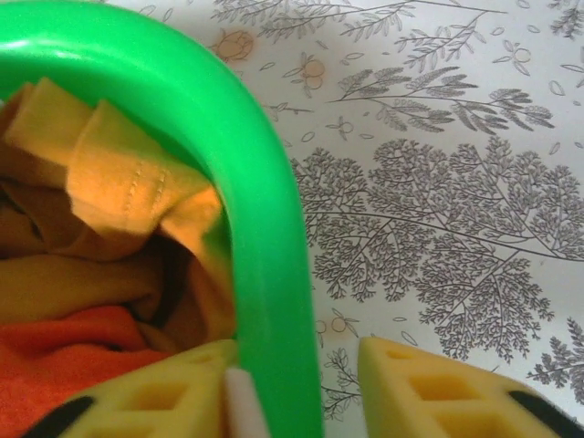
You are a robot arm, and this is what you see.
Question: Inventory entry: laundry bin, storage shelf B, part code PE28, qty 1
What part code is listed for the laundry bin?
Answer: The laundry bin's part code is PE28.

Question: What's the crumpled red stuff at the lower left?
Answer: Red cloth

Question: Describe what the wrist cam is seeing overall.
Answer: A bright green plastic rim curves down the left side, with crumpled orange-brown and red cloth inside it. The surface around it is white with a printed pattern of leafy branches and small fruit. Blurry yellow gripper fingers show at the bottom edge, on either side of the rim.

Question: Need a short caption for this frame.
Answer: Gripper at the rim of a container of cloth

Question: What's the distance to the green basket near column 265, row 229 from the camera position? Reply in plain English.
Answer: It's roughly 8.6 centimetres from the lens.

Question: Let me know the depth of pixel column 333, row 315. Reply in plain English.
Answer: The camera is 16.8 centimetres from pixel column 333, row 315.

